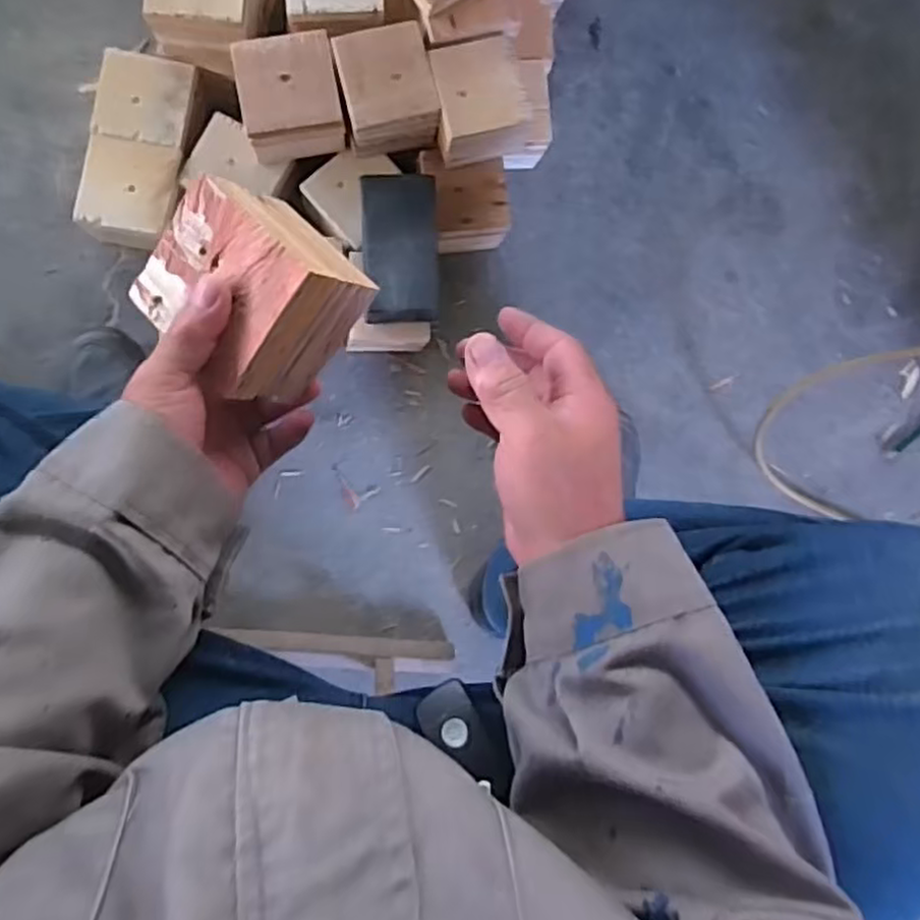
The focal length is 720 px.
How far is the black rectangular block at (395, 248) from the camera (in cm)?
71.4
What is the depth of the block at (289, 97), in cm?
70.2
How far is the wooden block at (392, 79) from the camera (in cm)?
71.2
